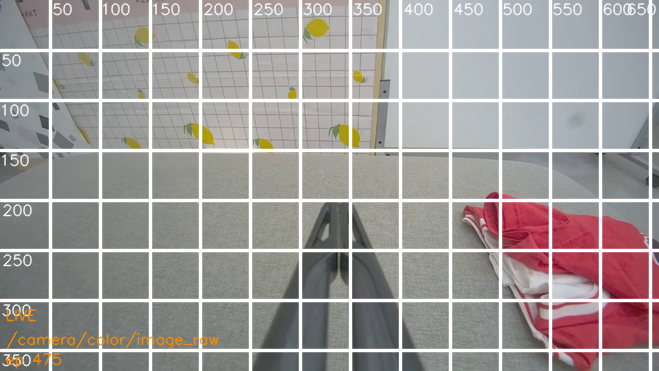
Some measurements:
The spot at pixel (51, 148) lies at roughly 1.13 metres from the camera.
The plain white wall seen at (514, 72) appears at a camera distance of 0.94 metres.
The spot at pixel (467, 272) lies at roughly 0.24 metres from the camera.
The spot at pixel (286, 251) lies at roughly 0.27 metres from the camera.
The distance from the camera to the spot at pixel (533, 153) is 1.12 metres.
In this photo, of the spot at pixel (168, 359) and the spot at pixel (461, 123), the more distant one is the spot at pixel (461, 123).
